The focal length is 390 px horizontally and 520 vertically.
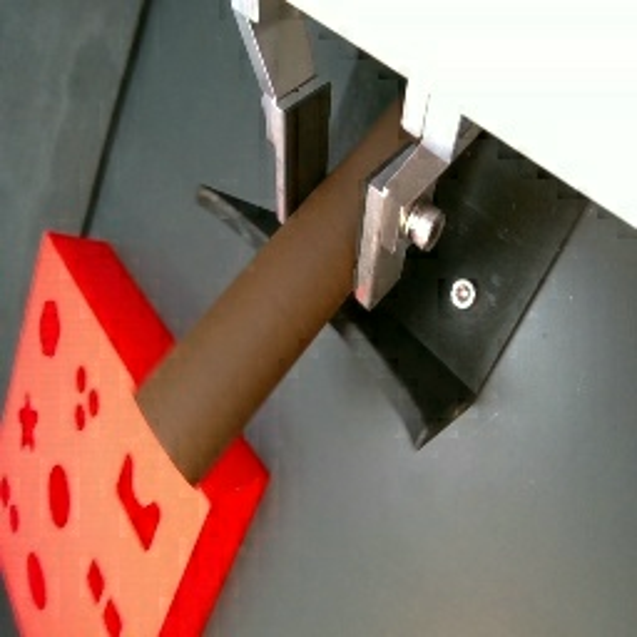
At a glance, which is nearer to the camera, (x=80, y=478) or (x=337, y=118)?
(x=337, y=118)

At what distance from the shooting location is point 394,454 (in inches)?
7.69

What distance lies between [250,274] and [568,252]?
0.415 feet

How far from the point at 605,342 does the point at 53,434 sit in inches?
13.67

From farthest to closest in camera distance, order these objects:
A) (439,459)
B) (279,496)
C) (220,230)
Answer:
(220,230) → (279,496) → (439,459)

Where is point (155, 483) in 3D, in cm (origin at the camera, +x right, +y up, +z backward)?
(-8.9, -7.0, -22.2)

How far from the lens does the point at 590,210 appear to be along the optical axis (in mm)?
151

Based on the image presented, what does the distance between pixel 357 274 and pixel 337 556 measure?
133mm

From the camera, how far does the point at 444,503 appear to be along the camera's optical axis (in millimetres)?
182

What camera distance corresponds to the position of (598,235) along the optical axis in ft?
0.491

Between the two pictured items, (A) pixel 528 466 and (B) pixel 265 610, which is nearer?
(A) pixel 528 466

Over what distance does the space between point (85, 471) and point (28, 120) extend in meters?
0.225

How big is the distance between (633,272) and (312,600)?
0.196m

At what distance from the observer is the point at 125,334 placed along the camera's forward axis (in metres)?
0.264

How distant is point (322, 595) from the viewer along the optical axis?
21.8 centimetres

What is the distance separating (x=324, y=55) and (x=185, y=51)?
0.128m

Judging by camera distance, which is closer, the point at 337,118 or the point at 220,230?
the point at 337,118

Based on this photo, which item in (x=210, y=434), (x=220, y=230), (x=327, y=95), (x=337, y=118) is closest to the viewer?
(x=210, y=434)

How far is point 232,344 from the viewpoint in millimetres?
119

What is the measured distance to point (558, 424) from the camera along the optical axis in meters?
0.157

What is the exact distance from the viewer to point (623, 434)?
0.476ft

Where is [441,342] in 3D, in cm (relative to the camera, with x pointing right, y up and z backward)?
(5.9, -0.7, -17.6)

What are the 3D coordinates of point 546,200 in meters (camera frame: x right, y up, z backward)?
(0.094, 0.036, -0.154)
